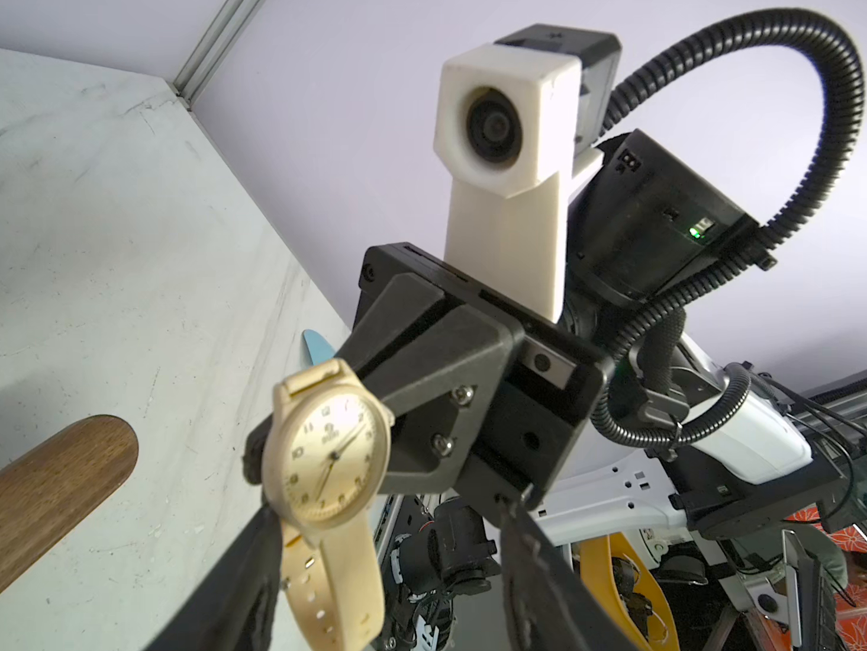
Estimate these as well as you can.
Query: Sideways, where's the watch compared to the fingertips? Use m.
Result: Left by 0.015 m
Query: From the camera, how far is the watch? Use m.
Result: Approx. 0.088 m
